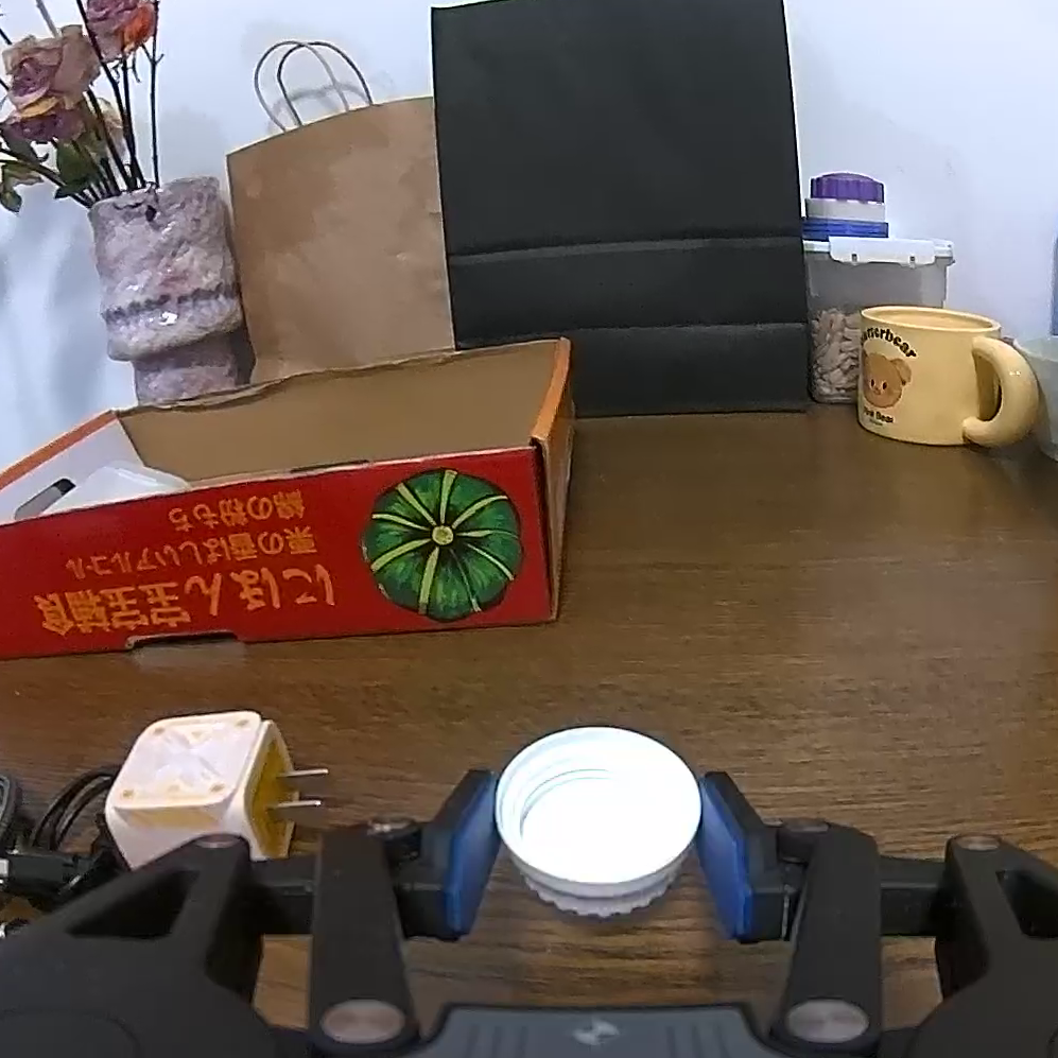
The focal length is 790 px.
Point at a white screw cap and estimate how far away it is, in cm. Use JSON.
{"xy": [597, 821], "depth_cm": 13.6}
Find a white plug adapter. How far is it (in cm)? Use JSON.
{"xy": [192, 800], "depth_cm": 17.2}
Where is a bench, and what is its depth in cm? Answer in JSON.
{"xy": [861, 643], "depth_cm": 27.2}
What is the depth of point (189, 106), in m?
0.573
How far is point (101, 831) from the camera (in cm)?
18.0
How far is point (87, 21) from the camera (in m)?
0.373
